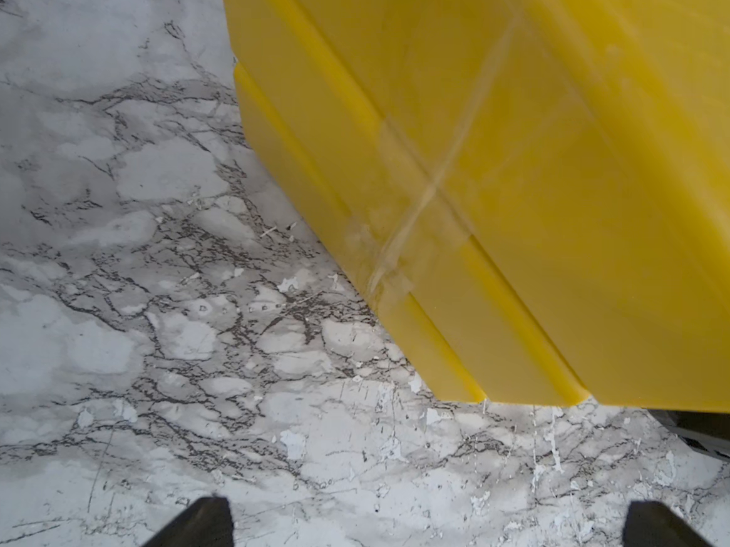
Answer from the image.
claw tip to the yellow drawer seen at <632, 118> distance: 0.088 metres.
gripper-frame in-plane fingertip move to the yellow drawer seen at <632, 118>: Right by 0.037 metres and up by 0.078 metres.
